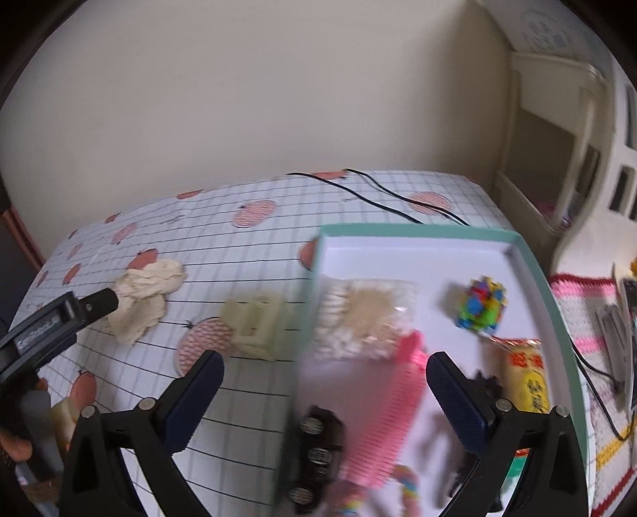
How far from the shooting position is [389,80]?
0.995ft

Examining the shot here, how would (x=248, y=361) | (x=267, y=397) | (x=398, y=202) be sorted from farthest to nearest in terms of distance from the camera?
1. (x=398, y=202)
2. (x=248, y=361)
3. (x=267, y=397)

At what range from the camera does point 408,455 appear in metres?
0.126

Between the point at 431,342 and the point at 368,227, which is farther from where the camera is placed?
the point at 368,227

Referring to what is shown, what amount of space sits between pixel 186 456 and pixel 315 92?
515 millimetres

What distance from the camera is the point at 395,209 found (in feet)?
1.031

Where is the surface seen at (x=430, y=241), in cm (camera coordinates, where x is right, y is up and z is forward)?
(11.5, 4.1, 24.3)

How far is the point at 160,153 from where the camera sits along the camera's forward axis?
40.2 centimetres

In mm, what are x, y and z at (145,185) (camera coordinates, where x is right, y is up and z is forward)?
(-438, 236, 453)

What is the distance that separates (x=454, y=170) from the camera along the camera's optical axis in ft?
1.346

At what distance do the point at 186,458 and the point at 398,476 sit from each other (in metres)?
0.156

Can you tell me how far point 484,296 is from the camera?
163mm

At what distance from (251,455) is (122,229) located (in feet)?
1.749

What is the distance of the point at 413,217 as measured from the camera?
11.79 inches

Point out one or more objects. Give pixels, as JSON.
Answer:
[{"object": "tray", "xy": [534, 262]}, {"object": "black cable", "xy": [407, 200]}]

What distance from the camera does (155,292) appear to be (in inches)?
8.64

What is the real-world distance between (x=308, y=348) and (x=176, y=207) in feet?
1.335

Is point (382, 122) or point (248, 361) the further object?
point (382, 122)
